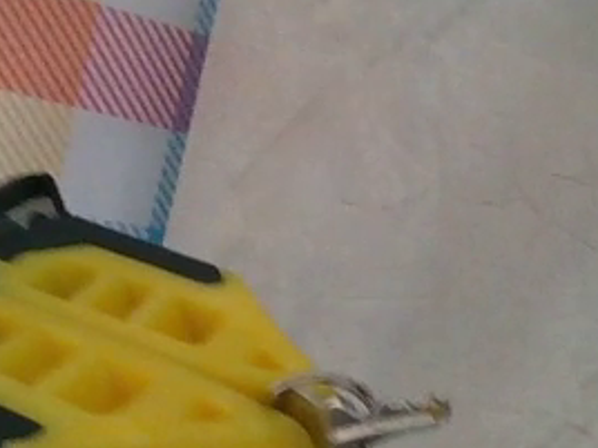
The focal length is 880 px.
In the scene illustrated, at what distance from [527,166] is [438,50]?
0.096 metres

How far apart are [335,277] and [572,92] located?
0.178m

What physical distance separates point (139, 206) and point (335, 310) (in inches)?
12.28

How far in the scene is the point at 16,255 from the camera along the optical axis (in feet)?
0.487

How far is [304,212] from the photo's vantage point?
1.765 feet

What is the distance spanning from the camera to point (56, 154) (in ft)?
2.329

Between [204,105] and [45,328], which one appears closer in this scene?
[45,328]

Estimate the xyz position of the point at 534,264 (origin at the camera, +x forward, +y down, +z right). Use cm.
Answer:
(38.1, 1.7, 10.1)

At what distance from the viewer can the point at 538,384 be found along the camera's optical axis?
0.369 metres

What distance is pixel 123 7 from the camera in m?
0.718

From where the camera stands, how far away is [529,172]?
1.286 feet

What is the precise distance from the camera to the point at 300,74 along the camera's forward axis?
56.9 centimetres

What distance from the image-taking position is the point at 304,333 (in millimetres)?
517

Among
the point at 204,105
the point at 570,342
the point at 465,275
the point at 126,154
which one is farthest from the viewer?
the point at 126,154

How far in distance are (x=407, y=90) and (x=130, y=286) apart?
352mm

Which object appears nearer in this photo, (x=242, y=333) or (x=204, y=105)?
(x=242, y=333)

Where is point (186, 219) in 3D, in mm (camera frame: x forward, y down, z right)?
(674, -4, -87)
